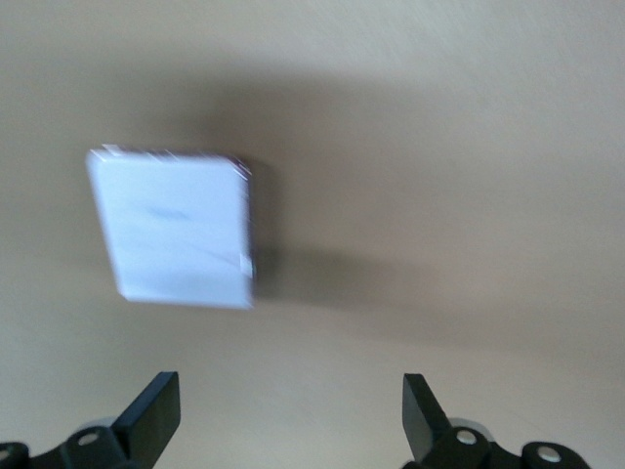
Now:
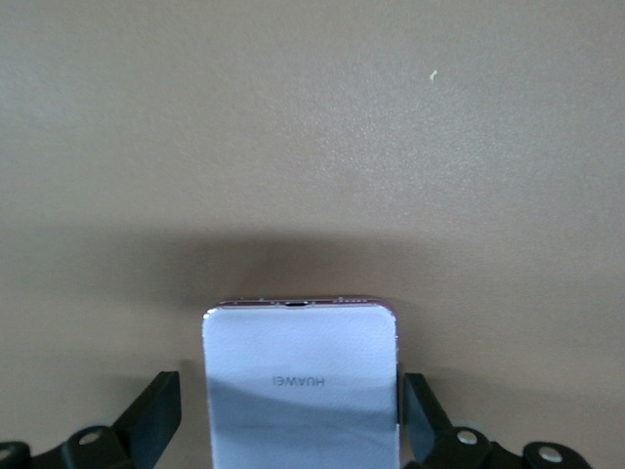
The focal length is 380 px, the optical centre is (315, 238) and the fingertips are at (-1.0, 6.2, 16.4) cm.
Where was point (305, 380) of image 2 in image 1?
[173, 214]
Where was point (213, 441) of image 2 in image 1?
[113, 250]
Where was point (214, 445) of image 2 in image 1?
[115, 254]
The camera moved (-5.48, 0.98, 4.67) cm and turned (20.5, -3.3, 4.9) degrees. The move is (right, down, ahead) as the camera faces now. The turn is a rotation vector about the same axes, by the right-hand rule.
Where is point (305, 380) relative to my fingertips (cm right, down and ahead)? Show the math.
In image 1: (173, 214)
Lens distortion: small
Without the rotation = (173, 214) rotated by (-20.5, 3.3, -4.9) degrees = (196, 364)
Disparity in x = 196 − 305 = -109 px
Pixels from centre = 196 − 315 = -119 px
Depth = (focal length × move right − pixels from centre × move ahead) / disparity = (380 × (-5.48) − (-119) × 4.67) / (-109) = (-2082.4 − (-555.73)) / (-109) = -1526.67 / (-109) = 14.0 cm
Right of the camera = (x − centre x) × depth / focal length = (305 − 315) × 14.0 / 380 = -0.4 cm
Down from the camera = (y − centre y) × depth / focal length = (380 − 238) × 14.0 / 380 = 5.2 cm
Offset = (right, down, depth) − fingertips = (-0.4, 5.2, 14.0) − (-1.0, 6.2, 16.4) = (0.6, -1.0, -2.4) cm
Would closing now pinch that exact spot? maybe
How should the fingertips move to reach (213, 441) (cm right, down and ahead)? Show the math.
In image 1: (113, 250)
Lens distortion: small
Without the rotation = (113, 250) rotated by (-20.5, 3.3, -4.9) degrees = (132, 409)
Disparity in x = 132 − 213 = -81 px
Pixels from centre = 132 − 315 = -183 px
Depth = (focal length × move right − pixels from centre × move ahead) / disparity = (380 × (-5.48) − (-183) × 4.67) / (-81) = (-2082.4 − (-854.61)) / (-81) = -1227.79 / (-81) = 15.2 cm
Right of the camera = (x − centre x) × depth / focal length = (213 − 315) × 15.2 / 380 = -4.1 cm
Down from the camera = (y − centre y) × depth / focal length = (441 − 238) × 15.2 / 380 = 8.1 cm
Offset = (right, down, depth) − fingertips = (-4.1, 8.1, 15.2) − (-1.0, 6.2, 16.4) = (-3.1, 1.9, -1.2) cm
Would closing now pinch that exact spot? maybe
